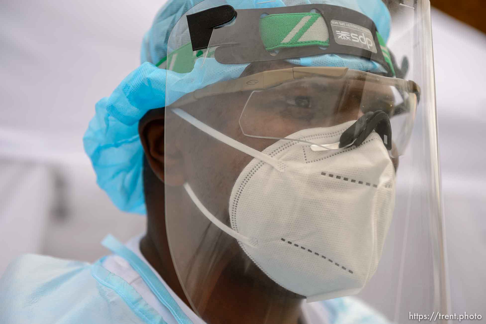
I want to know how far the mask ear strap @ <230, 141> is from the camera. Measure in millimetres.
About 409 millimetres

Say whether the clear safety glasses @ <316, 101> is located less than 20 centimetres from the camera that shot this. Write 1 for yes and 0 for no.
0

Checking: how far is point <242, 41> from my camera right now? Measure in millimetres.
About 398 millimetres

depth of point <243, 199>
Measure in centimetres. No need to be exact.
About 40 centimetres

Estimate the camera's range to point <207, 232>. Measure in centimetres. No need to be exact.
About 41 centimetres

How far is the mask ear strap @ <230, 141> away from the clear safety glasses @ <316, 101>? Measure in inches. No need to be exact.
About 3 inches

